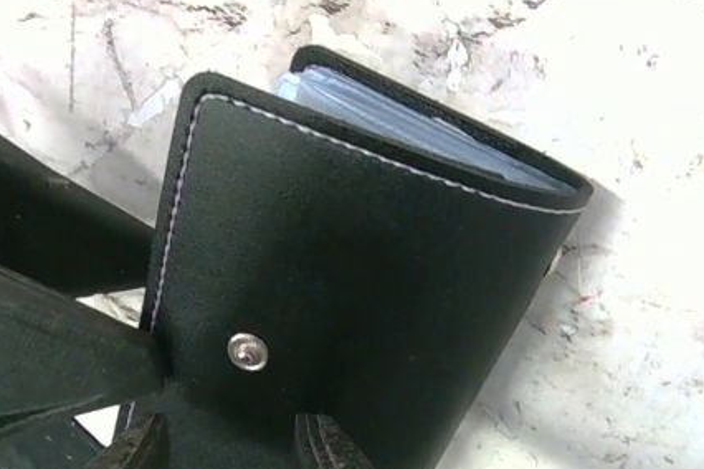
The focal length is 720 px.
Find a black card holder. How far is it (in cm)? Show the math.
Position in the image: (351, 248)
Endpoints: (157, 226), (481, 382)
Size in pixels = sqrt((481 - 157)**2 + (382 - 226)**2) = 360 px
Real size ~ 7.2 cm
Distance from the camera = focal length * real size / size in pixels = 720 * 7.2 / 360 = 14.4 cm
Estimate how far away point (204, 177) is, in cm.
13.0
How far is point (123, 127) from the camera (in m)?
0.220
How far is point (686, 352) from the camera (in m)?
0.136
